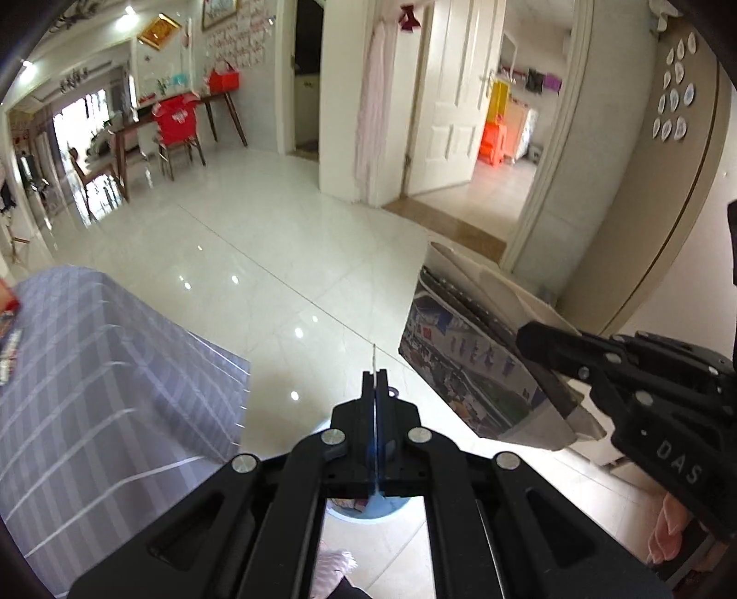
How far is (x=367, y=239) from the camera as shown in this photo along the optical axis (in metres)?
1.435

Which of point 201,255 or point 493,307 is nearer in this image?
point 493,307

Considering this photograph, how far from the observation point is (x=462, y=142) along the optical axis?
1.783m

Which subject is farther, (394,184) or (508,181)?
(508,181)

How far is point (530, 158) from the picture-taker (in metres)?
3.255

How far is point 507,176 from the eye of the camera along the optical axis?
247.4 cm

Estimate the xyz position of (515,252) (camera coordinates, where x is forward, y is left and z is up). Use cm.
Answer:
(127.3, -72.8, 27.6)

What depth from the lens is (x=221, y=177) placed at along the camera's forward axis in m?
1.968

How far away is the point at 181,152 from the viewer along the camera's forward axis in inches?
94.65

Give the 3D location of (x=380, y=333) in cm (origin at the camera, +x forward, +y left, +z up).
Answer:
(104.4, -4.0, -9.6)

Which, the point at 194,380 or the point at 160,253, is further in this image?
the point at 160,253

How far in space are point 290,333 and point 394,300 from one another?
1.425 feet

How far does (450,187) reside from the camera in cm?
202.1

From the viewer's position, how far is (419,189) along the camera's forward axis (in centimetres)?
183.8

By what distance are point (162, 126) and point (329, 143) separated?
5.456 ft

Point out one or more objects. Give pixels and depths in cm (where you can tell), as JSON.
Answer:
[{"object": "glossy tiled floor", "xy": [258, 249], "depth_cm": 132.8}, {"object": "white door", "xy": [454, 92], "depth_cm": 138.7}, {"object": "checked table", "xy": [115, 369]}, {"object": "checked tablecloth", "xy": [92, 369]}]

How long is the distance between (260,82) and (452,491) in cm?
299.9

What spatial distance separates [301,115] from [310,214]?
151.7 cm
